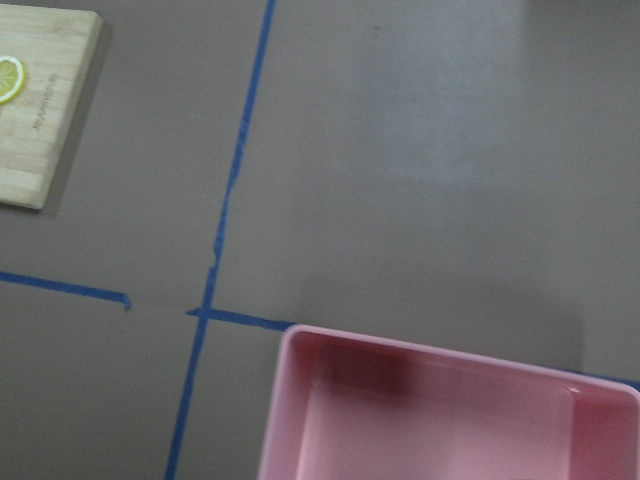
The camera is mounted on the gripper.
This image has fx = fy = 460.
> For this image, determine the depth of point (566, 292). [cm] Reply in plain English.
Point (566, 292) is at a depth of 42.6 cm.
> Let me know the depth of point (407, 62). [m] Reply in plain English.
The distance from the camera to point (407, 62) is 0.506 m.
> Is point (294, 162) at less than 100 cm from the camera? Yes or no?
yes
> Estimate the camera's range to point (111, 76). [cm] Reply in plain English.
Along the camera's viewing axis, point (111, 76) is 55.2 cm out.
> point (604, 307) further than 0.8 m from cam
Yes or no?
no
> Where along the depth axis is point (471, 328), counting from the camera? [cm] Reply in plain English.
The estimated depth of point (471, 328) from the camera is 43.0 cm.
